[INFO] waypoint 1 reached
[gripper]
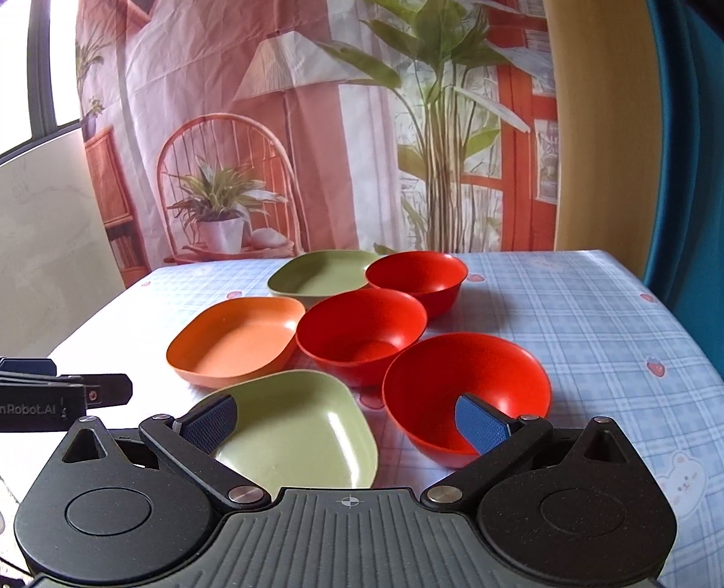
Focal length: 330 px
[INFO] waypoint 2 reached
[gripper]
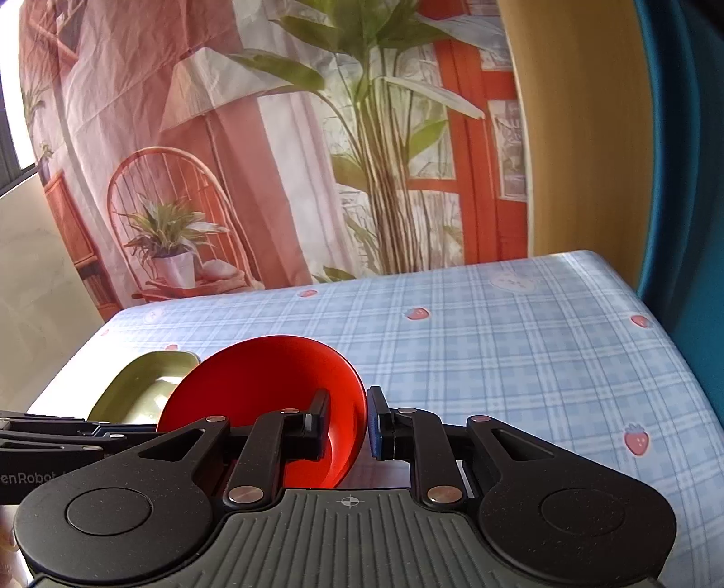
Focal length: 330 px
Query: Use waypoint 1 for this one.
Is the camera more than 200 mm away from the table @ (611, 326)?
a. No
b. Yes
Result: b
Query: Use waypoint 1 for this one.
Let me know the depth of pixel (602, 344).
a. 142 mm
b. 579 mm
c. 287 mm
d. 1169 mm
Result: c
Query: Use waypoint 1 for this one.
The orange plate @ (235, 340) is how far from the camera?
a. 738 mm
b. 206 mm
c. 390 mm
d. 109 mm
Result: c
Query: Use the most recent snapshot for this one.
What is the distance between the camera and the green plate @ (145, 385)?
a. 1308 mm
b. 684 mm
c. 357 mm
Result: c
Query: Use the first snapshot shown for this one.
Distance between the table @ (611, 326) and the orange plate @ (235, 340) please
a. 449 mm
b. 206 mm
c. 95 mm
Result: a
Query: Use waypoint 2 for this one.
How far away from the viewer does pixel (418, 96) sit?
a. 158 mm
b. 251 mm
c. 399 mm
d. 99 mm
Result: c
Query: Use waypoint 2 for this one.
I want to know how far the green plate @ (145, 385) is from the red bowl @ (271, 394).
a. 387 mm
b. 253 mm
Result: b
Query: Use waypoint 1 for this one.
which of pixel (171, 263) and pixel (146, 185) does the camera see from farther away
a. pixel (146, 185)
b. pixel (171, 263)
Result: b
